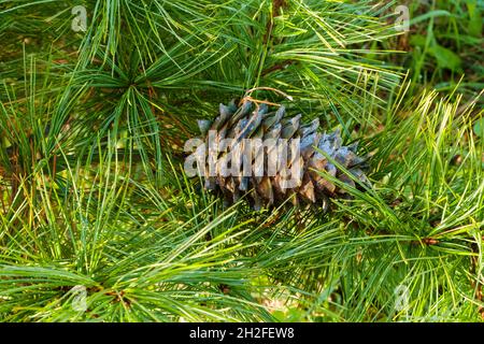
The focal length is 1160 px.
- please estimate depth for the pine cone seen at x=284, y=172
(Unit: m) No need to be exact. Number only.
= 0.88
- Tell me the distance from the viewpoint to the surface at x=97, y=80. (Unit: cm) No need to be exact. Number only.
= 96
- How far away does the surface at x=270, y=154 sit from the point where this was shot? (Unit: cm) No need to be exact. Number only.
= 88
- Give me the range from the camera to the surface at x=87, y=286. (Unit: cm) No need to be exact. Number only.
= 80
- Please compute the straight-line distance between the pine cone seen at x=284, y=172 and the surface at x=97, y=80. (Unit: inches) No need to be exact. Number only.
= 7
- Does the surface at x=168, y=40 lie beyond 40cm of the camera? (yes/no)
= yes
